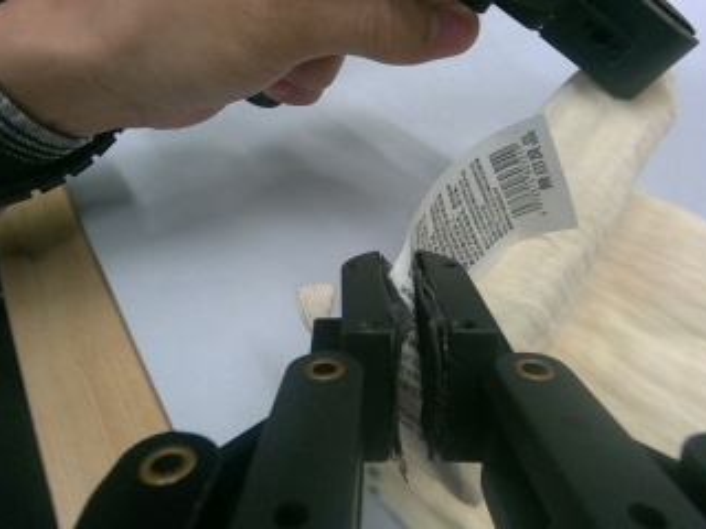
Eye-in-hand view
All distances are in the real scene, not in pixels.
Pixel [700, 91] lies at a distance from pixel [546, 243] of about 6.9 inches.
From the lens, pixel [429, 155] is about 9.2 inches away.
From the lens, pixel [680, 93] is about 9.4 inches away.
